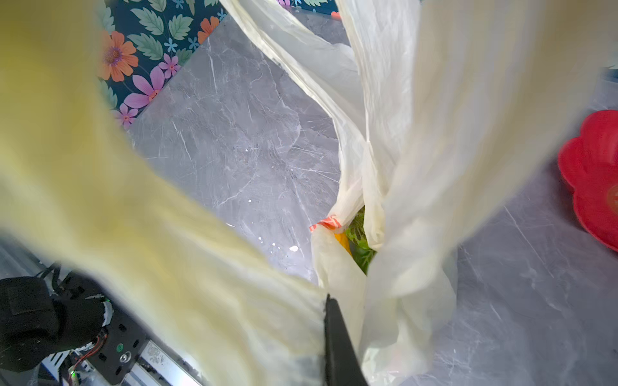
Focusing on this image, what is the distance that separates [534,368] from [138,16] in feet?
3.119

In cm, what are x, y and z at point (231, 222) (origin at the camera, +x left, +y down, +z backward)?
(16.4, 6.1, -39.0)

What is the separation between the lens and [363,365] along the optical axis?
260mm

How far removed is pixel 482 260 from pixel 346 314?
284 mm

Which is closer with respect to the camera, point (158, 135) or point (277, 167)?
point (277, 167)

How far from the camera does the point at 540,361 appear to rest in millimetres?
272

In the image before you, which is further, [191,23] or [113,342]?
[191,23]

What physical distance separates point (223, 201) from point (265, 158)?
11.1 centimetres

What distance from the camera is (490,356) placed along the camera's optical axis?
0.280 meters

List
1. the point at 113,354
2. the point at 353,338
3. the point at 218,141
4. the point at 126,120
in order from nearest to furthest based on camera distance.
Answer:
the point at 353,338 < the point at 113,354 < the point at 218,141 < the point at 126,120

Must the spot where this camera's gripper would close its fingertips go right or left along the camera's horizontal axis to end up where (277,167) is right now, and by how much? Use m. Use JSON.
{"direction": "left", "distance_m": 0.085}

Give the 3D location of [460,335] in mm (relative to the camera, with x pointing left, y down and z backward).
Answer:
(-185, 190, -292)

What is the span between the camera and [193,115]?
1.630ft

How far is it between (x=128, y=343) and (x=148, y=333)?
0.99 inches

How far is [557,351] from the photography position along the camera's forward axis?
274 millimetres

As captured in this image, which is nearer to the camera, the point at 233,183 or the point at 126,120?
the point at 233,183

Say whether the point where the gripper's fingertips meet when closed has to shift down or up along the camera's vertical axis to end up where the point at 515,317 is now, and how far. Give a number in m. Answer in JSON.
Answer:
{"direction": "down", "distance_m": 0.116}

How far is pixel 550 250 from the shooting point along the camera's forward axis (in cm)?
31.5

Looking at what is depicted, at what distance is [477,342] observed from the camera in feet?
0.941

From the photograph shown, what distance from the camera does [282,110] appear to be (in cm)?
47.1

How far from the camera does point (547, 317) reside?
0.942 ft

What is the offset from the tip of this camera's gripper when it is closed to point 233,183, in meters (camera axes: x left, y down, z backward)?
(0.171, -0.056, -0.326)

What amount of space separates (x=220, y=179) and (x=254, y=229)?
0.417ft

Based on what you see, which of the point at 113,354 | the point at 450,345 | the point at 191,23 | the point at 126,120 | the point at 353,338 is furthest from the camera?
the point at 191,23

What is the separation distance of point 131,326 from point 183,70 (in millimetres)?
537

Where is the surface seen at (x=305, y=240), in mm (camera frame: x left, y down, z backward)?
(27, 86, -364)

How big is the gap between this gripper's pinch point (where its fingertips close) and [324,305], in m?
0.012
